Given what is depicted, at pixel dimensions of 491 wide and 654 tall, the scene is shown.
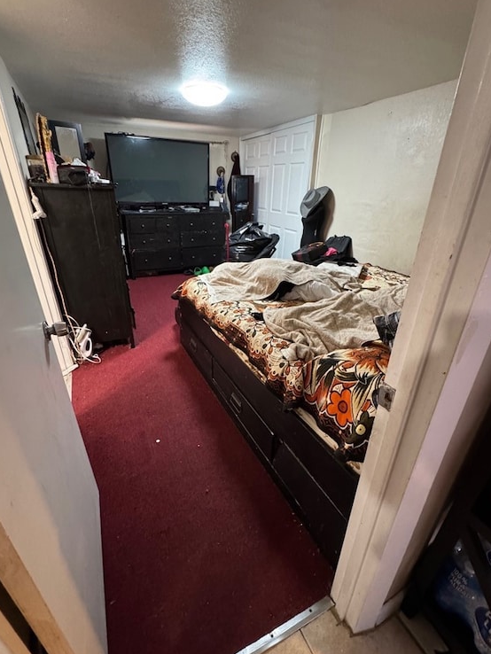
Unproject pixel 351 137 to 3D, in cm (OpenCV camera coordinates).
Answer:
(111, -198, 329)

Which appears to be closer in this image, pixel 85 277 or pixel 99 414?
pixel 99 414

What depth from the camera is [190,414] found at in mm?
1792

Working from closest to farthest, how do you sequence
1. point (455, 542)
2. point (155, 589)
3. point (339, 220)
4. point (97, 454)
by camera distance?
point (455, 542), point (155, 589), point (97, 454), point (339, 220)

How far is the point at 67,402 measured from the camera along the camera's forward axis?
1.03 metres

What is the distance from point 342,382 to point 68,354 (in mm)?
1949

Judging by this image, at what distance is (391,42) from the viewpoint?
181 cm

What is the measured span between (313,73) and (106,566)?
3147 mm

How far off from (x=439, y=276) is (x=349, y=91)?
3.00m

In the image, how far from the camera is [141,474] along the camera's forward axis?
141 cm

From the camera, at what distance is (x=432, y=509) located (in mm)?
782

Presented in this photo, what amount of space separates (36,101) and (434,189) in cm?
413

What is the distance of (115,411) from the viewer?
5.85ft

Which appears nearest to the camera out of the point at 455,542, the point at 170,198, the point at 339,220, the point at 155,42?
the point at 455,542

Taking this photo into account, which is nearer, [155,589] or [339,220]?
[155,589]

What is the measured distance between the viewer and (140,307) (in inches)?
128

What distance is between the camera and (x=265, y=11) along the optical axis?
1.52 meters

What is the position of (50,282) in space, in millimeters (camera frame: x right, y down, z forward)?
(-1308, -293, 1998)

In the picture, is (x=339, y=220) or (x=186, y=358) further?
(x=339, y=220)

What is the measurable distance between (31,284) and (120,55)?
202 cm

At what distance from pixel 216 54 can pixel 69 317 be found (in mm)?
2016

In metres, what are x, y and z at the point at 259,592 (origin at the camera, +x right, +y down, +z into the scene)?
(0.05, 0.91, 1.00)

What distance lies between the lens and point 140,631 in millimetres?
903
